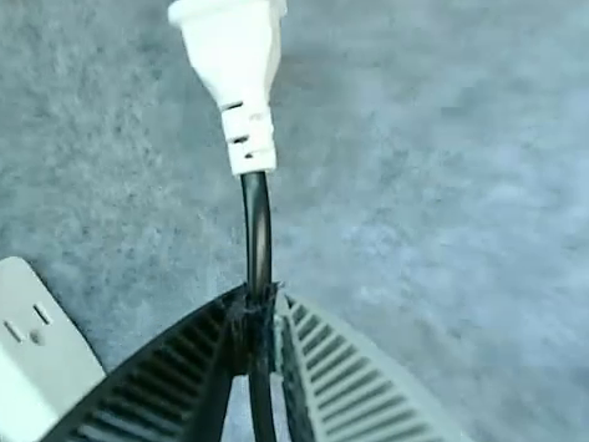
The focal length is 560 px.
[request] Report the depth difference of the surface at (x=157, y=71) with respect to the surface at (x=125, y=409).
[reply] 2.2 inches.
[request] Compute the depth of the surface at (x=538, y=69) in camera coordinates.
[reply] 5.2 inches.
[request] Nearer to camera: the surface at (x=465, y=341), or the surface at (x=100, y=406)?
[reply] The surface at (x=100, y=406).
[request] For this image, determine the depth of the outlet socket @ (x=1, y=340).
[reply] 5.3 inches.
[request] Looking at this photo, what's the depth of the surface at (x=533, y=282)?
[reply] 5.5 inches.
[request] Give me the direct distance from the surface at (x=100, y=406) to the outlet socket @ (x=1, y=340).
[reply] 2.4 inches.
[request] please estimate depth for the surface at (x=443, y=11)
[reply] 5.2 inches.
[request] Let me check the distance from the surface at (x=538, y=69) to the surface at (x=443, y=11).
[reply] 1.0 inches.
